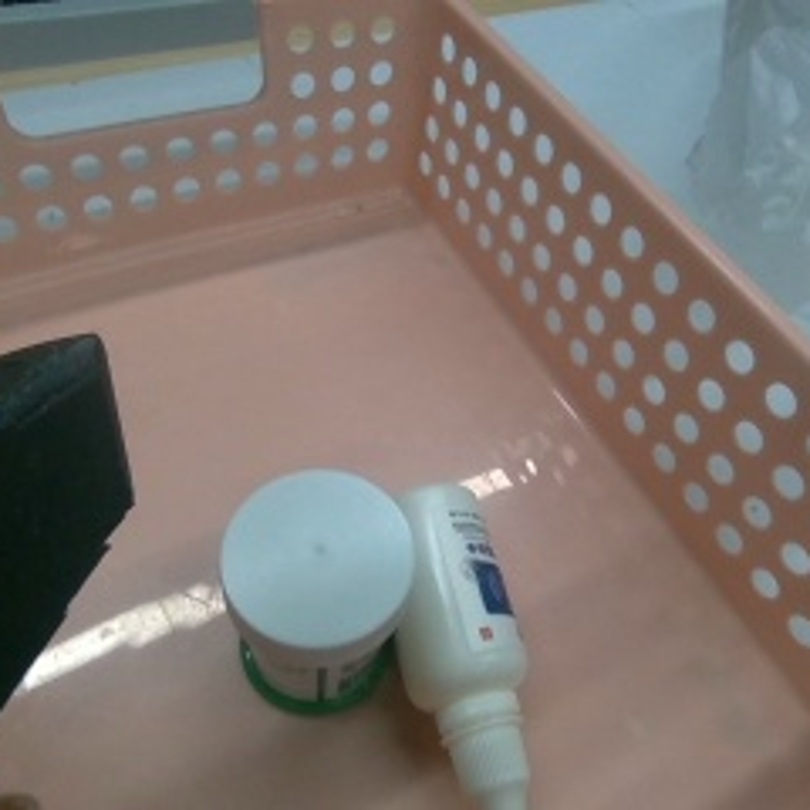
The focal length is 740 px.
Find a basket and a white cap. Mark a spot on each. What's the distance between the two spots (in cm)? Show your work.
Basket: pixel (396, 288), depth ≈ 27.4 cm
White cap: pixel (480, 720), depth ≈ 16.5 cm
Difference in the image plane ≈ 11.8 cm
Depth difference = 27.4 − 16.5 = 10.9 cm
Straight-line distance = √(difference in the image plane² + depth difference²) = √(11.8² + 10.9²) = 16.1 cm
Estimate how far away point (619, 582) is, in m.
0.22
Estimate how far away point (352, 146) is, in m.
0.28
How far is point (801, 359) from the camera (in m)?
0.17
